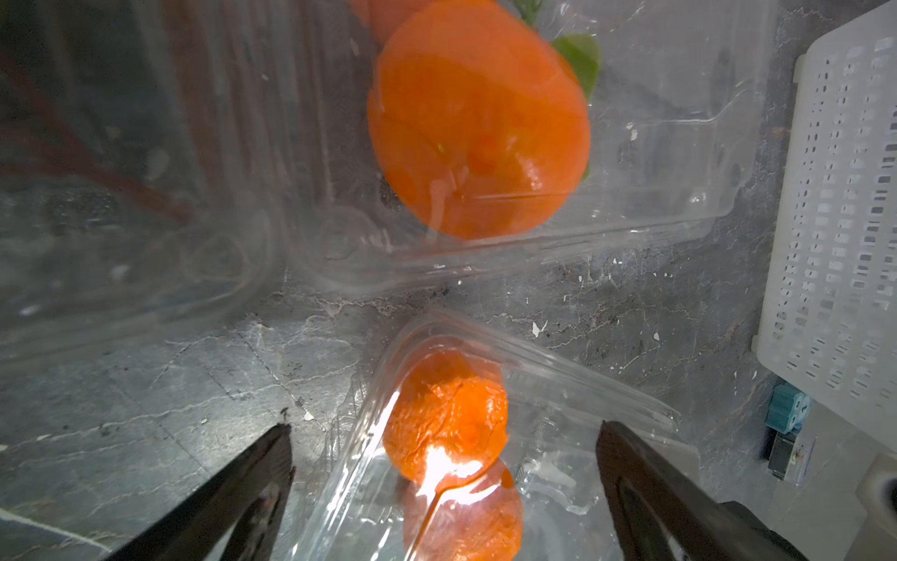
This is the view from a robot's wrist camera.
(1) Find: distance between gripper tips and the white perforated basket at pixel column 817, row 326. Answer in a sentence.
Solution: The gap is 35.8 cm.
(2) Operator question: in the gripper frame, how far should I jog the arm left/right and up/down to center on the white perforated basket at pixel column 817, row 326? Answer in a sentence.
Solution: Move 31.5 cm to the right and 7.3 cm down.
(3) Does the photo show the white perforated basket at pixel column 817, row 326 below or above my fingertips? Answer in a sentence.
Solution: The white perforated basket at pixel column 817, row 326 appears above the fingertips in the photo.
